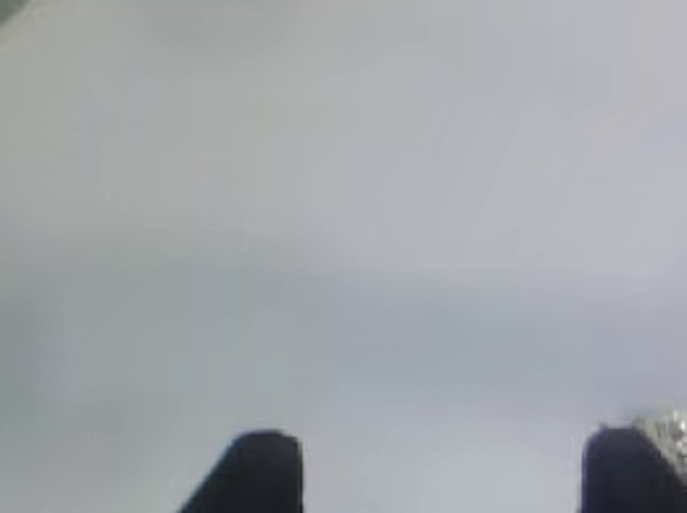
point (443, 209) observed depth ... 18.8in
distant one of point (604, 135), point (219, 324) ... point (604, 135)
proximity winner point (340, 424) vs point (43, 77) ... point (340, 424)
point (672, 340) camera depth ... 18.1in
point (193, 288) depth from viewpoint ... 17.2in
